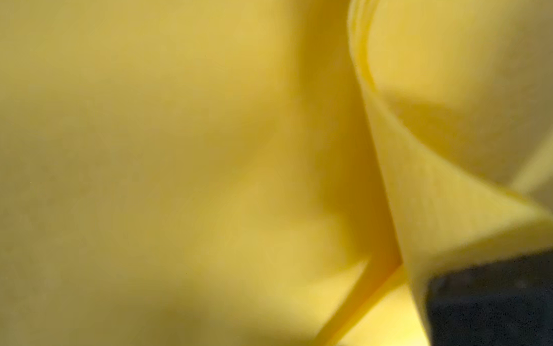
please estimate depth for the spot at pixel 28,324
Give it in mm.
The depth is 67 mm.

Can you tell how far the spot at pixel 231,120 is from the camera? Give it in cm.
Somewhere near 6.7 cm.

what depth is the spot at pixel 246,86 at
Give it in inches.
2.6 in from the camera.

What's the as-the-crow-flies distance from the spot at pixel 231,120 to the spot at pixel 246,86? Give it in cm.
Straight line: 0.7 cm.

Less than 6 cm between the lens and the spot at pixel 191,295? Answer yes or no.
No

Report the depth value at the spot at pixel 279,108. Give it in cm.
About 6.8 cm from the camera.

